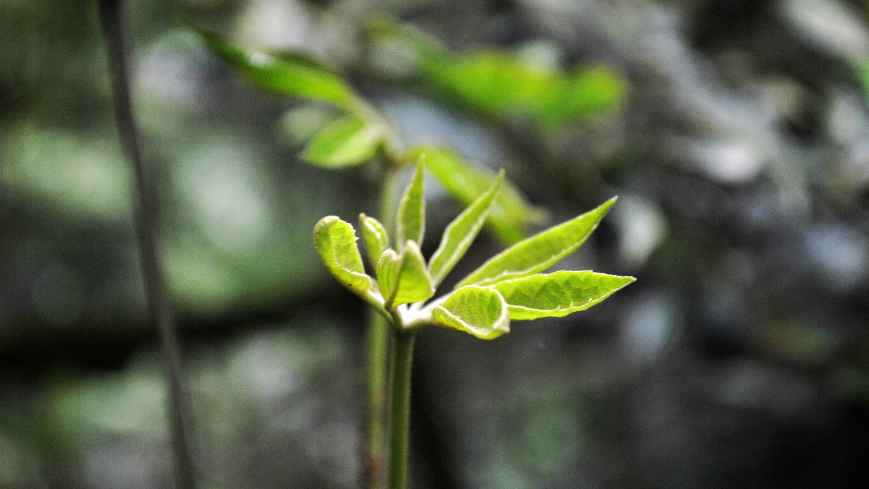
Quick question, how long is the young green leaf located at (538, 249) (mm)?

34 millimeters

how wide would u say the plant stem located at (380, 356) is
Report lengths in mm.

6 millimeters

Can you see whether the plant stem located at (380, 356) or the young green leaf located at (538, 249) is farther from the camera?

the plant stem

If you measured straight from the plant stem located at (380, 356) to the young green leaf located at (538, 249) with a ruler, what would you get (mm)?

96 millimeters

